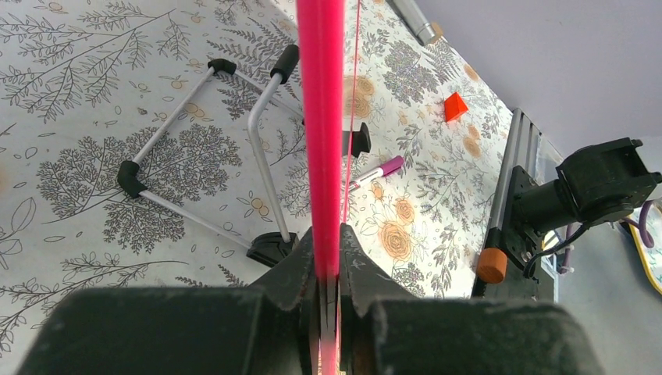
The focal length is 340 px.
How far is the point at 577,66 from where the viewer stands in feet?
2.035

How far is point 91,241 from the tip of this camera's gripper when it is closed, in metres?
0.149

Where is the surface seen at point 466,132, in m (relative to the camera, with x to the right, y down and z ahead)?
(0.210, -0.092, 0.526)

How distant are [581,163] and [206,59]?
0.440m

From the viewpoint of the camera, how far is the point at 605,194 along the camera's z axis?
379 millimetres

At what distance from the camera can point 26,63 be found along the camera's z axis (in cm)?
22.1

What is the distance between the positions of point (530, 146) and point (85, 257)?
0.710 meters

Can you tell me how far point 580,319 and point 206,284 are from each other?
1.659 feet

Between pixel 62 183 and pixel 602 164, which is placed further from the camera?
pixel 602 164

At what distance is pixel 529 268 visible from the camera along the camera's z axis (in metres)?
0.431

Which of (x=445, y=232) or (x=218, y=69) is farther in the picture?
(x=445, y=232)

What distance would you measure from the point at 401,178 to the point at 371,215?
76mm

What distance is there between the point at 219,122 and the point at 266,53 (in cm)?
11.5

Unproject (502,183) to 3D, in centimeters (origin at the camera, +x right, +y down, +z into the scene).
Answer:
(26.2, -1.2, 51.6)

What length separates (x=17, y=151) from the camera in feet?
0.647

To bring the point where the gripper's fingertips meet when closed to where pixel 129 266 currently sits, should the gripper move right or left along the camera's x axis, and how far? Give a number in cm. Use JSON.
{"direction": "left", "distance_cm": 12.1}

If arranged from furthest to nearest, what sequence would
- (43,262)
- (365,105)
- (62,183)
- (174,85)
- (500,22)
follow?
(500,22) → (365,105) → (174,85) → (62,183) → (43,262)

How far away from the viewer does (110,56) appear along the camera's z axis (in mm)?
256

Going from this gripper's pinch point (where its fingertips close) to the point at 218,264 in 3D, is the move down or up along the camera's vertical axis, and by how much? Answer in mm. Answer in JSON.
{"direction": "down", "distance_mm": 32}

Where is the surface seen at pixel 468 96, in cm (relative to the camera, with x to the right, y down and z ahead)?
(24.0, -16.8, 59.3)

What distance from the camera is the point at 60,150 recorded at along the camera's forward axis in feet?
0.688

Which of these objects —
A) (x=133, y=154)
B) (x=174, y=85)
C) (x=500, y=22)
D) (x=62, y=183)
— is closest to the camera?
(x=62, y=183)

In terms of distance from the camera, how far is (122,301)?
0.035 m

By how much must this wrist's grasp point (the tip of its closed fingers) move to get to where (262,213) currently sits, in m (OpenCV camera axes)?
(-0.054, -0.001, 0.119)

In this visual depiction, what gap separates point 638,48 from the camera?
570 millimetres

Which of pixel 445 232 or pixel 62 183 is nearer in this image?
pixel 62 183

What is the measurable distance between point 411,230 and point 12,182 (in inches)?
12.46
